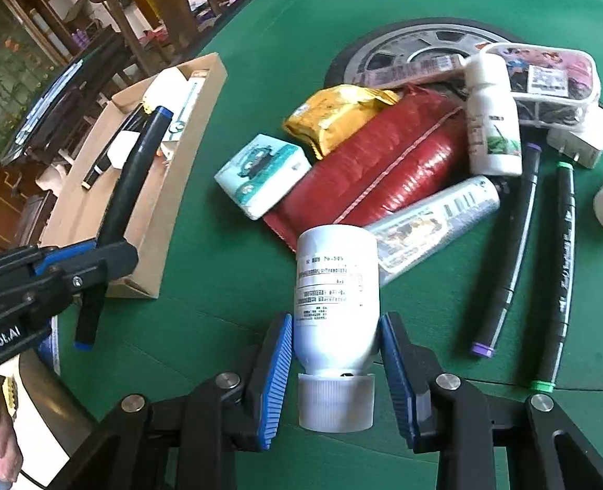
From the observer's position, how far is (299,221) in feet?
0.677

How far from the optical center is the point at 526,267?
0.155 m

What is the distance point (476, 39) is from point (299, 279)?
32.2 cm

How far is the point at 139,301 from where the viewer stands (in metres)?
0.257

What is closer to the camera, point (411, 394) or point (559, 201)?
point (411, 394)

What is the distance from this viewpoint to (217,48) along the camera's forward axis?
45.2cm

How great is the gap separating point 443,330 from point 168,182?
249mm

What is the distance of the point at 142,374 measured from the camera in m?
0.224

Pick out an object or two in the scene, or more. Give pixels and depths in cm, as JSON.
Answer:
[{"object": "white bottle", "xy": [336, 293], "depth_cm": 11.3}]

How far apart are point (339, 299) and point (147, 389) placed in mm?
198

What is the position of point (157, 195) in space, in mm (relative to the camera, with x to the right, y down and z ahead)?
(-124, -41, 253)

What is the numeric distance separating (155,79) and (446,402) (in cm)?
43.0

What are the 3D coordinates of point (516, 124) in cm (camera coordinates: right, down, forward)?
(12.8, -7.3, 15.2)

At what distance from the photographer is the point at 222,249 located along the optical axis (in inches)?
9.63

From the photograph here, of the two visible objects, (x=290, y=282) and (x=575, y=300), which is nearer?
(x=575, y=300)

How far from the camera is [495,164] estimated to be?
0.514 feet

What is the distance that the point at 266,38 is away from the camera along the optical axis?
0.399 meters
